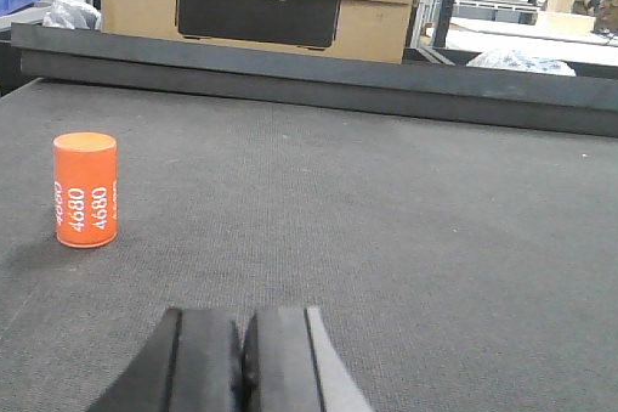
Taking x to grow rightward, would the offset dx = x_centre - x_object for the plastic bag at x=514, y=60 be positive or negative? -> negative
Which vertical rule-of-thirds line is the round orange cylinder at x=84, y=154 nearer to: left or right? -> left
